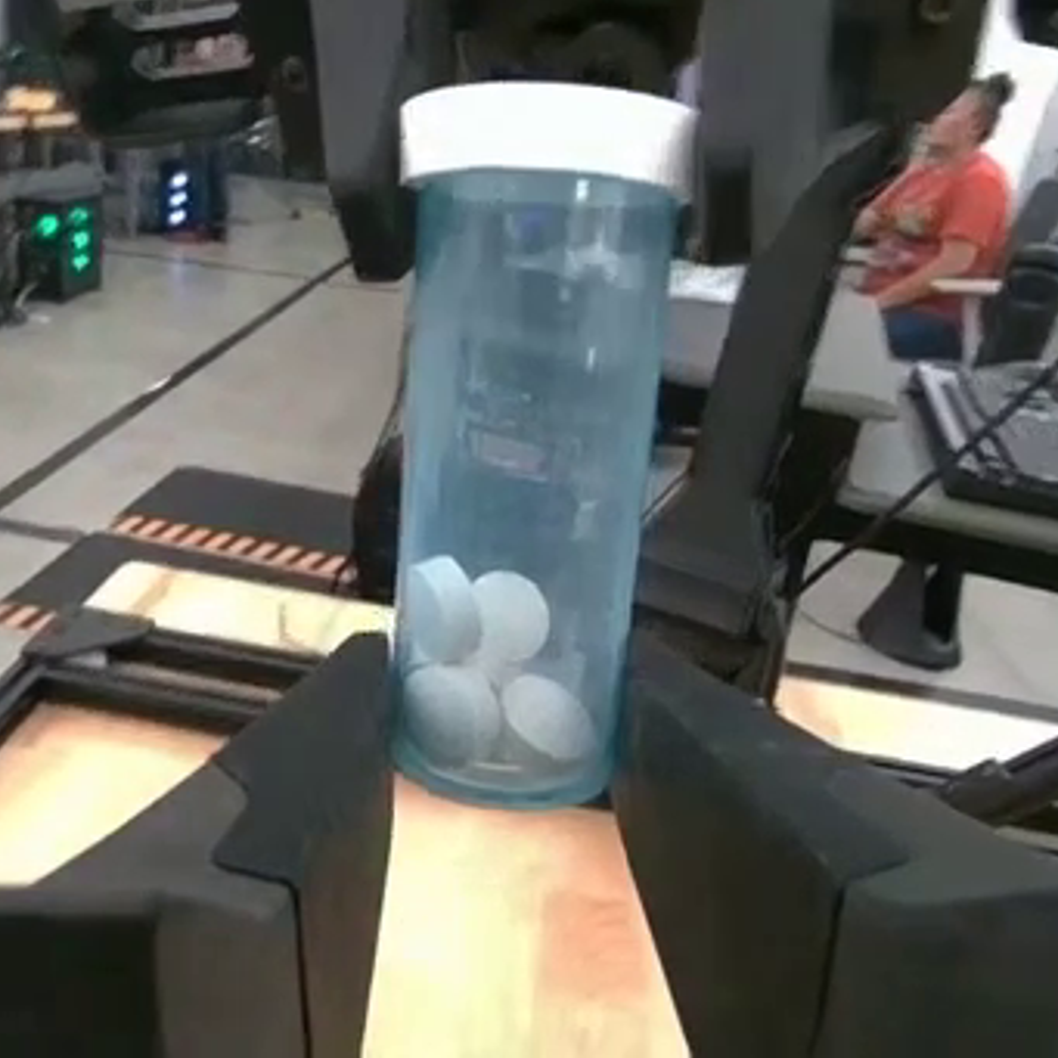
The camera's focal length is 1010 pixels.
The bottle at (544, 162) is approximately 2.3 centimetres in width.
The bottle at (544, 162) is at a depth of 8.3 centimetres.
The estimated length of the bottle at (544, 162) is 6.5 centimetres.
